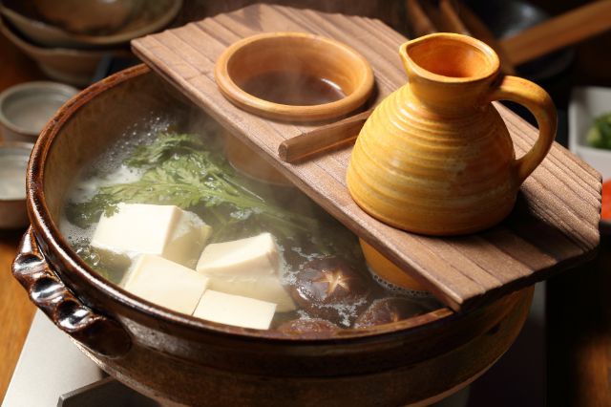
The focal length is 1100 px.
<question>How wide is the shiitake mushroom near [331, 290], for grasping purposes?</question>
<answer>Approx. 4.3 centimeters</answer>
<question>Which is the bigger of the two objects in reality, the brown ceramic bowl near [297, 78] or the tofu cube near [150, 234]?</question>
<answer>The brown ceramic bowl</answer>
<question>Where along the depth axis is the yellow ceramic pitcher, counting from the camera?</question>
<answer>Approx. 56.7 centimeters</answer>
<question>Estimate the true distance between the shiitake mushroom near [331, 290] and the brown ceramic bowl near [297, 78].</question>
<answer>Approx. 16.1 centimeters</answer>
<question>Looking at the picture, what's the actual width of the yellow ceramic pitcher?</question>
<answer>Approx. 10.3 centimeters</answer>
